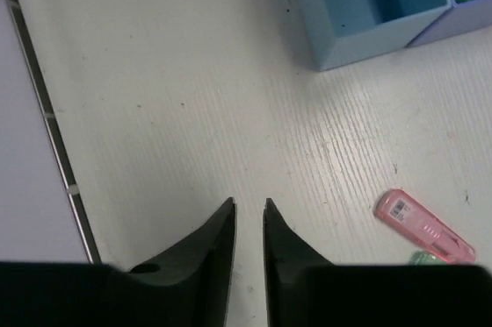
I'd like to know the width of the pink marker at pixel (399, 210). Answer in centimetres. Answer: Approx. 2.4 centimetres
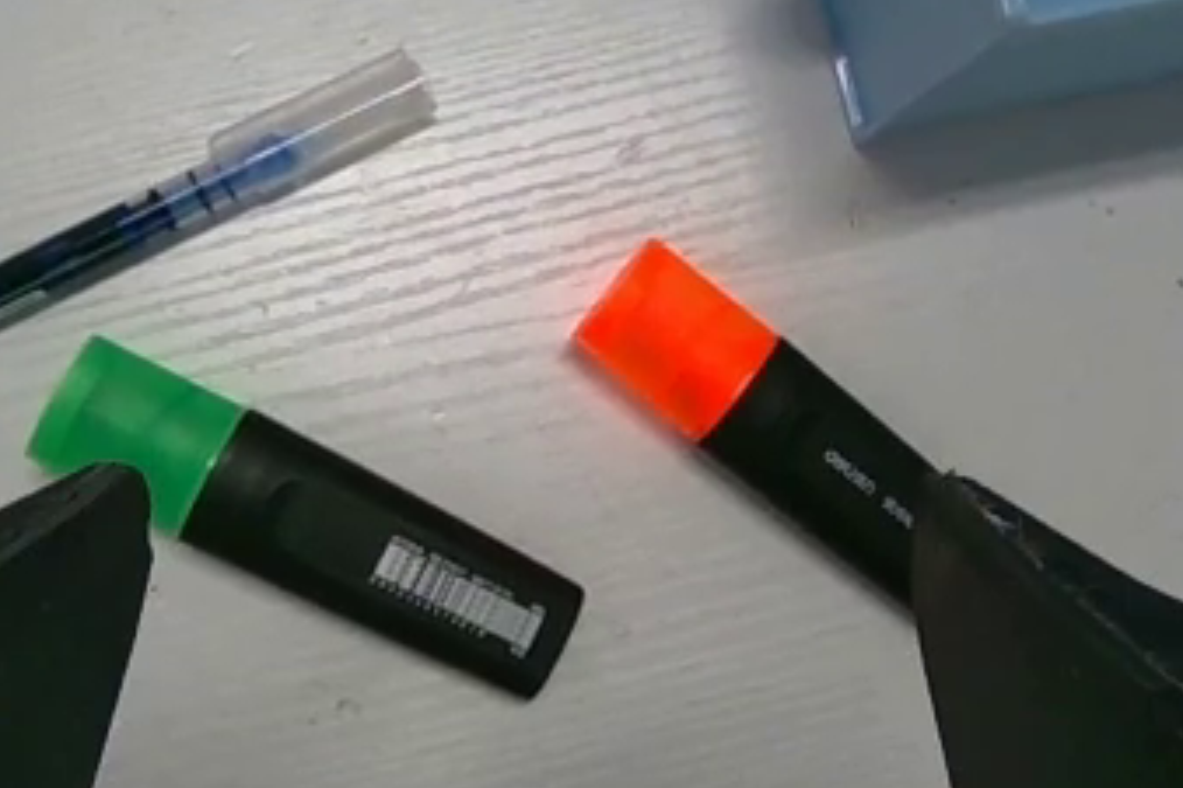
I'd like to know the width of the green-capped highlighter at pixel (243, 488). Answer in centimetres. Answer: Approx. 2.5 centimetres
